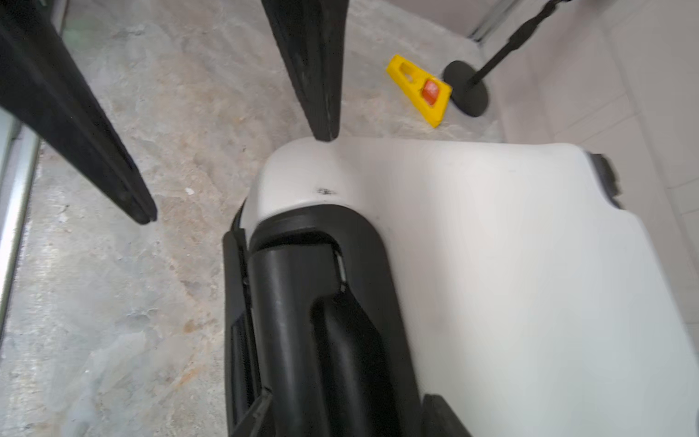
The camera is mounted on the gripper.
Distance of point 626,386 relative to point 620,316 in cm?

4.1 centimetres

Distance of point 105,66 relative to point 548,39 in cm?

68.2 centimetres

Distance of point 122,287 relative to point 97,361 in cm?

6.2 centimetres

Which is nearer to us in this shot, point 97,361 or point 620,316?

point 620,316

